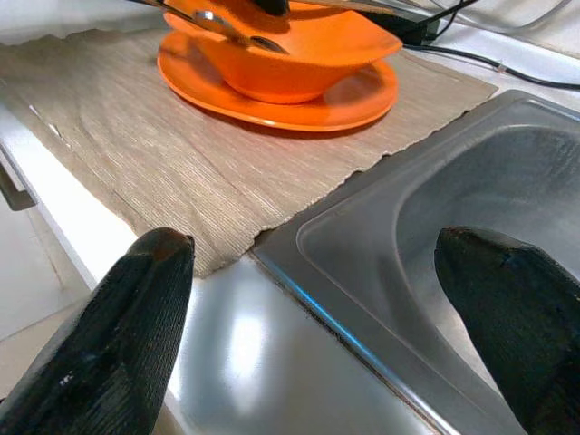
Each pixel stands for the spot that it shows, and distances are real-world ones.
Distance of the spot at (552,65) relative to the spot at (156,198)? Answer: Roughly 19.0 in
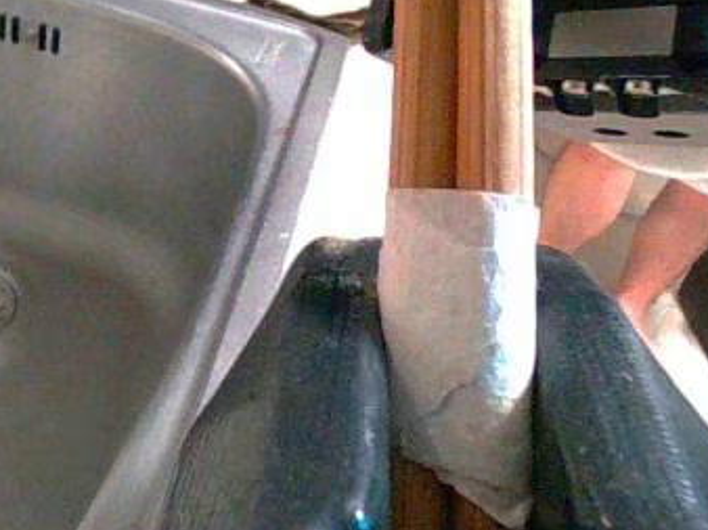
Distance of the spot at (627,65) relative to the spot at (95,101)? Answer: Roughly 17.9 in
